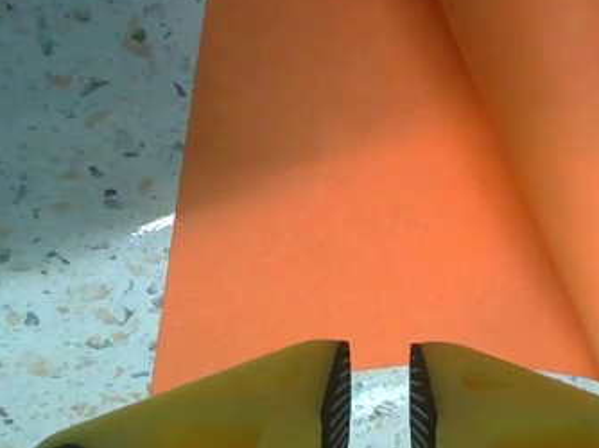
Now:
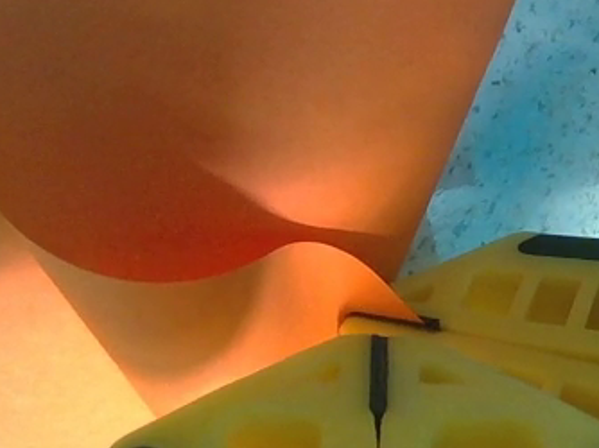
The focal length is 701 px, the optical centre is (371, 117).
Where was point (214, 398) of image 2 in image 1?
on the gripper
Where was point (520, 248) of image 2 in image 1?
moved
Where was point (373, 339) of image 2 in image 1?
on the gripper
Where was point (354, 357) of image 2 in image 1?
on the gripper
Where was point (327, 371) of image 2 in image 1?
on the gripper
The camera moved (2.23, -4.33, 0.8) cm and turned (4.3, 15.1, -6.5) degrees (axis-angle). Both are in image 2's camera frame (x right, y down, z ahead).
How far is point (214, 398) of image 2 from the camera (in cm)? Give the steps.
Same point in image 1: it moves with the camera, so can't triangulate
Depth ~ 7.2 cm
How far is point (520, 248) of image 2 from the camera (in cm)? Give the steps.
Same point in image 1: it moved, so can't triangulate
Depth ~ 13.6 cm
